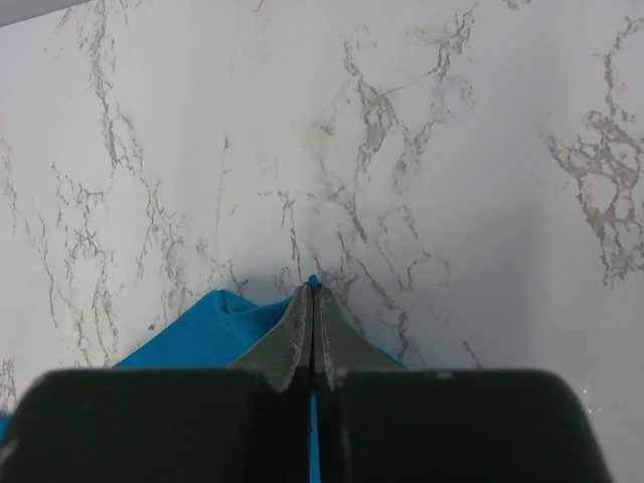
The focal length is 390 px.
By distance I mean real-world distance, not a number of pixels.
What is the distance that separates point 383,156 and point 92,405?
132 millimetres

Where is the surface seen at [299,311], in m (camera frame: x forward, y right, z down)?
(0.116, -0.006, 0.020)

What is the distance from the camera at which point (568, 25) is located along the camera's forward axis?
4.96 inches

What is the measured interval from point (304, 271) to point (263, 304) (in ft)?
0.079

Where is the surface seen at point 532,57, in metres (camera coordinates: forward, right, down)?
(0.130, 0.071, -0.061)

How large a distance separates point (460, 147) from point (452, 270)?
0.141 ft

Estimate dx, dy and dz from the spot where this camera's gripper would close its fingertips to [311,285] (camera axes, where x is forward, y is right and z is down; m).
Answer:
(-0.005, -0.001, -0.005)

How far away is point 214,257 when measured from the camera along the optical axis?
0.587 ft

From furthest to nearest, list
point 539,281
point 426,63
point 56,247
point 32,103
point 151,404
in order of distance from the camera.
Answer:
1. point 32,103
2. point 56,247
3. point 426,63
4. point 539,281
5. point 151,404

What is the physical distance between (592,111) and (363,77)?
7.9 cm

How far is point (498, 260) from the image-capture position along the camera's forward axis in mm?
129

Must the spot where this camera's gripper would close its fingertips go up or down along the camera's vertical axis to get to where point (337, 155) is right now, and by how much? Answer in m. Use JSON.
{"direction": "up", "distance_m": 0.055}

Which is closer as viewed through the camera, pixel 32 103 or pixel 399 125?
pixel 399 125

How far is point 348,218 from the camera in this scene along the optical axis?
153 mm

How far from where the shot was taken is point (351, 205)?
153mm

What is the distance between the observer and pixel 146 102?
0.205 m

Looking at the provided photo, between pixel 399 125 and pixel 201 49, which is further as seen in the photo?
pixel 201 49

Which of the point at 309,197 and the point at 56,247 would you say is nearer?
the point at 309,197

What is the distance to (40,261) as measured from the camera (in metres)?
0.234

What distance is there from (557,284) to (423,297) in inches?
1.65

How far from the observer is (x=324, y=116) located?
161 mm

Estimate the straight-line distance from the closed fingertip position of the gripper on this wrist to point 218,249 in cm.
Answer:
5.6

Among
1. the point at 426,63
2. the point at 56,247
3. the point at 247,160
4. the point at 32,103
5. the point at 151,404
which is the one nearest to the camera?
the point at 151,404

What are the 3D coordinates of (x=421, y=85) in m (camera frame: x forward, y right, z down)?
(0.145, 0.037, -0.058)

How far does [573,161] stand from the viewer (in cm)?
12.2

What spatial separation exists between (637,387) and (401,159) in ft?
0.329

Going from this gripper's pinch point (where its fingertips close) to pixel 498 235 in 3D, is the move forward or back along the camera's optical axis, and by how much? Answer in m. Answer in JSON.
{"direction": "back", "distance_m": 0.019}
